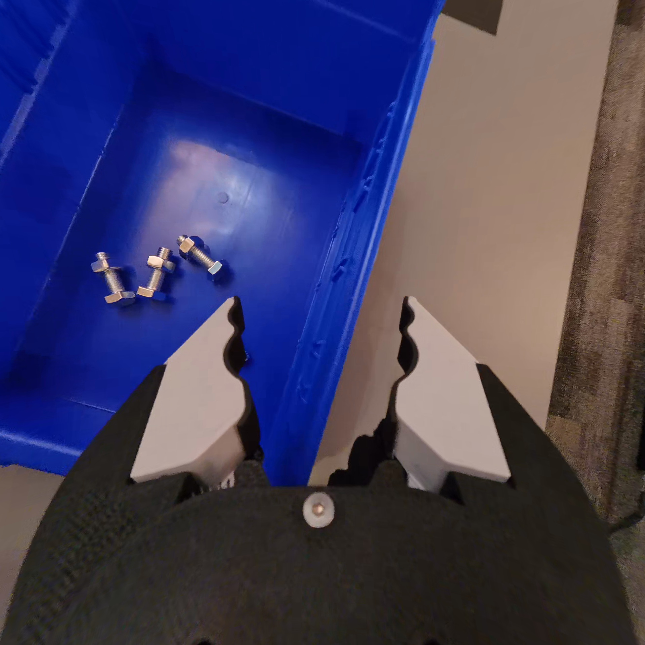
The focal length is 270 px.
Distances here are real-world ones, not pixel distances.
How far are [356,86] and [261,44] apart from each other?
0.222 feet

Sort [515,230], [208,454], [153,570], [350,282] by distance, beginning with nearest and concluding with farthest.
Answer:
[153,570] < [208,454] < [350,282] < [515,230]

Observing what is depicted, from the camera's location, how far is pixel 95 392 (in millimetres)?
188

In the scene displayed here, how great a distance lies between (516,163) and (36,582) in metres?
0.35

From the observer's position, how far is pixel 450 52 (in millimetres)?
247

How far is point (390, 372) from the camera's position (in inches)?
8.57

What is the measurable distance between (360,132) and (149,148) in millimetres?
165

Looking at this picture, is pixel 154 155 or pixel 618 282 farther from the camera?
pixel 618 282

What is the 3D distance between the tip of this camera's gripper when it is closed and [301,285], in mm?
63

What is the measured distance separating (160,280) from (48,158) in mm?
95

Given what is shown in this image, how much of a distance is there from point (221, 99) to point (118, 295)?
173 millimetres

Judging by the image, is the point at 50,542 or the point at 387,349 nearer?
the point at 50,542

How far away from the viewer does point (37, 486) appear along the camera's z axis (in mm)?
183

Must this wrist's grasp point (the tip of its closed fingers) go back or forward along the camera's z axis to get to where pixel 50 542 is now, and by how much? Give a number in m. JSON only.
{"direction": "back", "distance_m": 0.104}

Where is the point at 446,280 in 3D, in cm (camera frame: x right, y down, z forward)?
(10.5, -3.5, 22.9)

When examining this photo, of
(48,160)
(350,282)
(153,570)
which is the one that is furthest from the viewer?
(48,160)

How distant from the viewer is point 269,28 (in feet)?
0.56

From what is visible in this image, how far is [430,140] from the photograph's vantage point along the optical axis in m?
0.24

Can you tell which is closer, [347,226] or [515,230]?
[347,226]

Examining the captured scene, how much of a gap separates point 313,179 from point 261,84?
7.7 centimetres

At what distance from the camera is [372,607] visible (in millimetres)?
39

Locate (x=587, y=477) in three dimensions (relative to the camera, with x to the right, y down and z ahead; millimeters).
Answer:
(977, 573, 998)

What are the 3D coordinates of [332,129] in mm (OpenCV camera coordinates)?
(8, -160, 224)

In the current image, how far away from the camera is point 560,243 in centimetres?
24.4

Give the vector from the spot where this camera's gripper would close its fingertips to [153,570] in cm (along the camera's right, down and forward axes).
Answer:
(-2.7, 5.4, -11.0)

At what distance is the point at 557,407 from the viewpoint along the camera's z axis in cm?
100.4

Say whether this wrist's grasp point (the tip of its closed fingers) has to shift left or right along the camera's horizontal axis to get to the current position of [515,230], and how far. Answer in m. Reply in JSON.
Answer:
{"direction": "right", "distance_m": 0.171}
